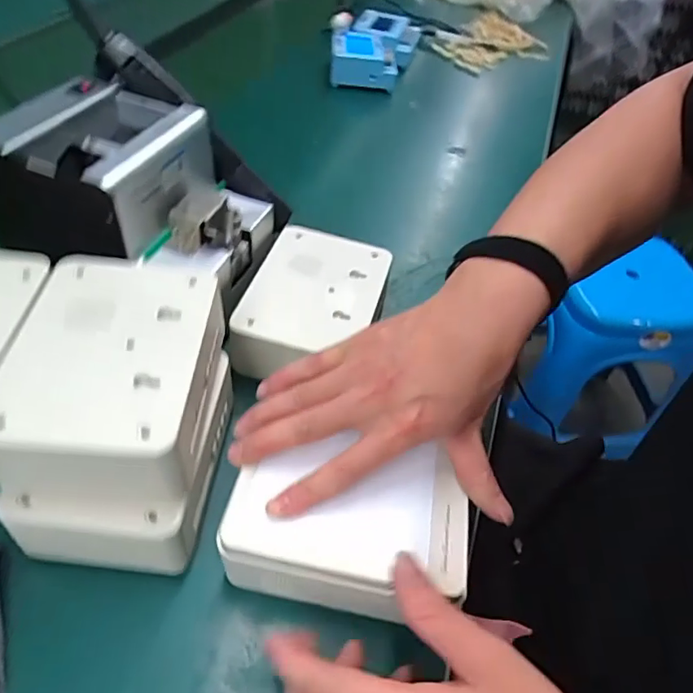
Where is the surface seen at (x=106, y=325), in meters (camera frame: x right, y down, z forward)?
(-0.140, -0.012, 0.308)

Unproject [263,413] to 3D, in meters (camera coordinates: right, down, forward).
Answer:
(-0.052, 0.042, 0.327)

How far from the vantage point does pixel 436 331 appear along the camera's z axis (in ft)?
1.016

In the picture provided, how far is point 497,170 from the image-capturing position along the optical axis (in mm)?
1298

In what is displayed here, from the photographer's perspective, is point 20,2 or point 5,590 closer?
point 5,590

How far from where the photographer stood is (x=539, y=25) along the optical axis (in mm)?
1016

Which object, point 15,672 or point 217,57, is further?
point 217,57

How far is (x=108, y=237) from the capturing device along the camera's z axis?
1.197ft

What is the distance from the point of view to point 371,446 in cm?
29.8

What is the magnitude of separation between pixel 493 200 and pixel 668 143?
1.070 meters

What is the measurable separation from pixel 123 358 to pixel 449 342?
0.183 m

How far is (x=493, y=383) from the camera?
1.000 ft

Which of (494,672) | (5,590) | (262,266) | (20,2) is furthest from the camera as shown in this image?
(20,2)

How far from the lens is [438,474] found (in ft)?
1.074

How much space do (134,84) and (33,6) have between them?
994mm

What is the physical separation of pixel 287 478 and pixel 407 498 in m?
0.074

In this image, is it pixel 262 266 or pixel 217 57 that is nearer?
pixel 262 266

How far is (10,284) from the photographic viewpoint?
0.327 metres

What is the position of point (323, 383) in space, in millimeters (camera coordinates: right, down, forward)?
(-14, 23, 321)

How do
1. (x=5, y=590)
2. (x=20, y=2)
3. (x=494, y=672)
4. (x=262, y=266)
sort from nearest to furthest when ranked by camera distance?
(x=494, y=672), (x=5, y=590), (x=262, y=266), (x=20, y=2)

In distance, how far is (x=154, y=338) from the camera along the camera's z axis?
30.8 cm

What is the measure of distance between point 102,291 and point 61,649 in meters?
0.212

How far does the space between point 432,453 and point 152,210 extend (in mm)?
265
